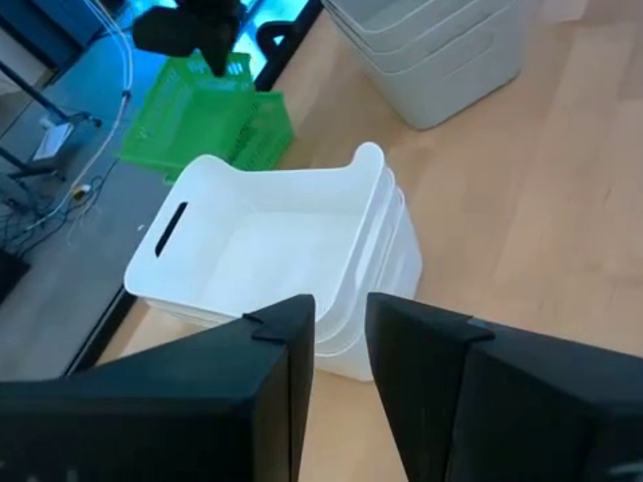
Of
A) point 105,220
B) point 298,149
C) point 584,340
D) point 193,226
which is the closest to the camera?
point 584,340

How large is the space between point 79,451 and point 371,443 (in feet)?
1.07

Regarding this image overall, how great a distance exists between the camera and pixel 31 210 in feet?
9.20

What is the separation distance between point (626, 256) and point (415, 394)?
32.5 centimetres

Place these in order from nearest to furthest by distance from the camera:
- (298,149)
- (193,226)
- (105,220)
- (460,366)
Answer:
(460,366)
(193,226)
(298,149)
(105,220)

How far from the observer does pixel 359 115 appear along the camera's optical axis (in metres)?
0.56

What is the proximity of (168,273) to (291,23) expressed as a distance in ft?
1.89

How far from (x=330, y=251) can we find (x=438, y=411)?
1.126 ft

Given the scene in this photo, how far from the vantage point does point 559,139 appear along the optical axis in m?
0.41

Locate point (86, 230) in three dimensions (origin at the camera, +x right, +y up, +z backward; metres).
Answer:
(-1.342, 0.058, -2.388)

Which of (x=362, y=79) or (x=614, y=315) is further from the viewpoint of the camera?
(x=362, y=79)

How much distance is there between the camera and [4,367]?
1975mm

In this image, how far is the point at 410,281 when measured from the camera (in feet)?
1.19

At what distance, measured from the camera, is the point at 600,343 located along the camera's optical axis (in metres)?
0.30

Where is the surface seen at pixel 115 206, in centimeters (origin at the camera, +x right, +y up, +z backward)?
(-117.7, 19.6, -240.9)

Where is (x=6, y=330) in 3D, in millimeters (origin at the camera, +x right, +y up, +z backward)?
(-1653, -467, -2156)

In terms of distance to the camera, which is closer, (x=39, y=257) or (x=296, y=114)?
(x=296, y=114)

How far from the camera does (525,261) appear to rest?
0.36 meters

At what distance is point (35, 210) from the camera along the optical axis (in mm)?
2810

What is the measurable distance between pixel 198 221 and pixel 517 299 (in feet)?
0.95

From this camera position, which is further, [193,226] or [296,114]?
[296,114]

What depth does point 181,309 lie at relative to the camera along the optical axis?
0.33m

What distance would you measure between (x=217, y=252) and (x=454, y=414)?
401 millimetres
